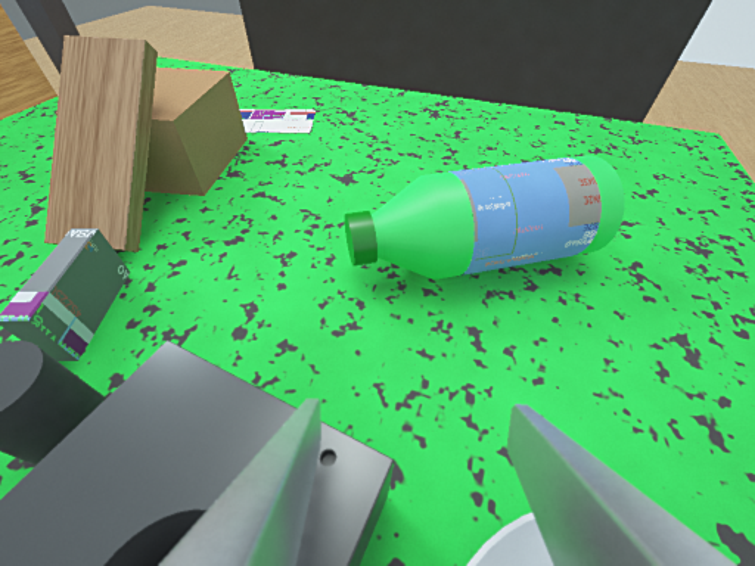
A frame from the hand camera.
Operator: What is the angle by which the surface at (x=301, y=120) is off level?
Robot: 0 degrees
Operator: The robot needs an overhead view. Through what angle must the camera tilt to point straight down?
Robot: 42 degrees
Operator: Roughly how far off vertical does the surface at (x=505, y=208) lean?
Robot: 50 degrees
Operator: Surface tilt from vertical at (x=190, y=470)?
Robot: 90 degrees
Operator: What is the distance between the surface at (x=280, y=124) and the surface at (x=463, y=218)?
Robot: 0.266 m
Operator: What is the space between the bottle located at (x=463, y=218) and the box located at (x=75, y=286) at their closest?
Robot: 0.135 m
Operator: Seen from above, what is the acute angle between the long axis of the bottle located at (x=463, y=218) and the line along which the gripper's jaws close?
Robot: 15 degrees
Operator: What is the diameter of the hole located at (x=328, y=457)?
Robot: 0.005 m
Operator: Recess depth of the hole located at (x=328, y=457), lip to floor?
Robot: 0.006 m
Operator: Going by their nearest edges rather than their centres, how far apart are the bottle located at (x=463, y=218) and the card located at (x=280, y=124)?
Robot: 0.181 m
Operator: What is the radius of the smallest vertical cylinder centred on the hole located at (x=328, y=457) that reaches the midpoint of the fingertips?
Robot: 0.024 m
